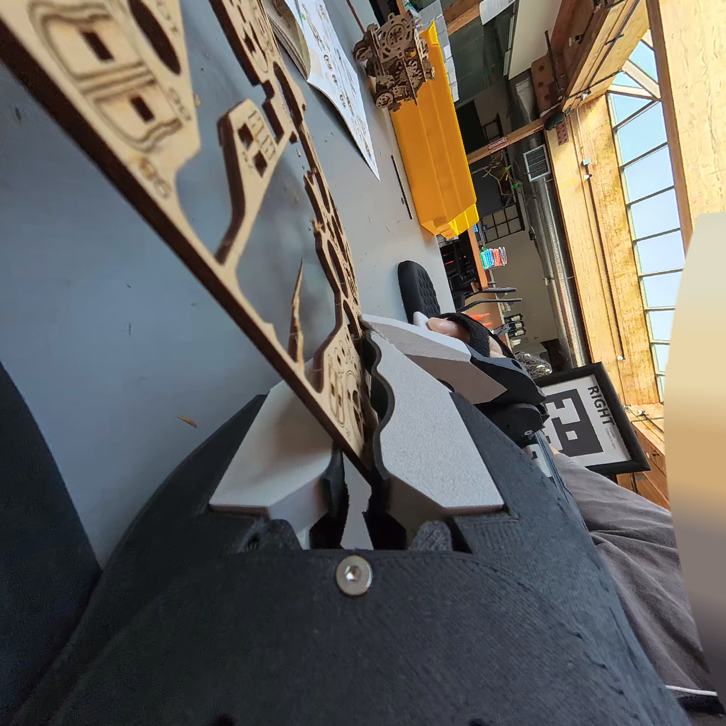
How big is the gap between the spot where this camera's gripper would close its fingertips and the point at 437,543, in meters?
0.108

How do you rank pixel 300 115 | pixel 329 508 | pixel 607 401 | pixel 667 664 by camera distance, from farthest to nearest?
pixel 607 401, pixel 667 664, pixel 300 115, pixel 329 508

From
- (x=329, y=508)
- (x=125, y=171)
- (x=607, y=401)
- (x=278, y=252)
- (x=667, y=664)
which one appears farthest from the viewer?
(x=607, y=401)

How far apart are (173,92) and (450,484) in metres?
0.084

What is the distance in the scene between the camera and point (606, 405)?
2.306 ft

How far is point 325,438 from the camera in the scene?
3.16 inches

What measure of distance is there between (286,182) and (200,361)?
128 millimetres

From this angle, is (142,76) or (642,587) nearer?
(142,76)

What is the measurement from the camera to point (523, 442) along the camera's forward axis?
0.224m

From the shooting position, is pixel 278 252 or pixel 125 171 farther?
pixel 278 252

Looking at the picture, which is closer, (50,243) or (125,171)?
(125,171)

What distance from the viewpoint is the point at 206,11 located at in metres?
0.144

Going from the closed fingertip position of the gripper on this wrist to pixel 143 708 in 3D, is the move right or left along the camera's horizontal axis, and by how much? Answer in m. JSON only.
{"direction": "left", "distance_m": 0.027}

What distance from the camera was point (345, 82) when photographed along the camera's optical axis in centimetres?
31.6

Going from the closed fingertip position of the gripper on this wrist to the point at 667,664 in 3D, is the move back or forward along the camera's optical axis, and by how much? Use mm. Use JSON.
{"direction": "forward", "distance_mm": 42}

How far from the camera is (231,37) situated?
83 millimetres

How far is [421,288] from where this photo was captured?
14.20 inches

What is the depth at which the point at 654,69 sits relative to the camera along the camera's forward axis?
15.486 feet

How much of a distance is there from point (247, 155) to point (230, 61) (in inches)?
5.91

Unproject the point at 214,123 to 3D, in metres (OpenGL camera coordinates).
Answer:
(-0.064, 0.103, -0.132)

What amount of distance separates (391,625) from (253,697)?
2.0 cm

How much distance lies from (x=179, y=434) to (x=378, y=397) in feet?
0.202

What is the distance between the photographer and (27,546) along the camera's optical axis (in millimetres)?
47

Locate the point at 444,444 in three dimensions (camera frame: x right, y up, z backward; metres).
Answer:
(0.021, -0.021, -0.078)

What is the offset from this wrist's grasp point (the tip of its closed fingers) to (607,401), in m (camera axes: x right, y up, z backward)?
(0.565, -0.103, -0.550)

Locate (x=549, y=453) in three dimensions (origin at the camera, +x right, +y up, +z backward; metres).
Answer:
(0.134, -0.065, -0.220)

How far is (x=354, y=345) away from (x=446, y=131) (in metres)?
0.558
